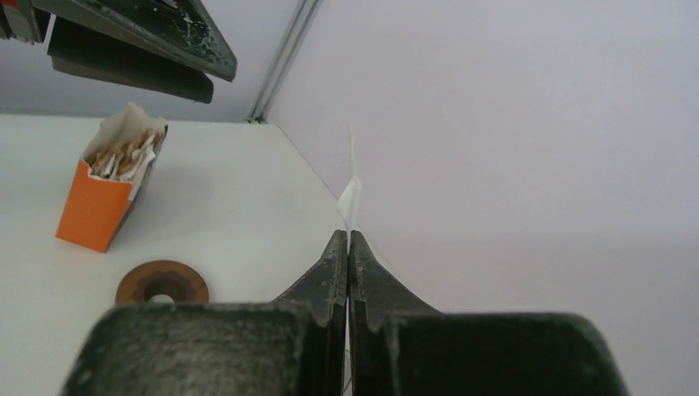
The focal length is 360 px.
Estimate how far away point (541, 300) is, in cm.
55.3
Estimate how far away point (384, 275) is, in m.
0.10
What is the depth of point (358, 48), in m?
0.70
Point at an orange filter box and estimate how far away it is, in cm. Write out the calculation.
Location: (119, 154)
Opposite edges: (82, 245), (140, 106)
Size in pixels = sqrt((140 - 82)^2 + (245 - 106)^2) = 151 px
True size: about 18.7 cm
Depth = focal length * true size / size in pixels = 360 * 18.7 / 151 = 44.6 cm
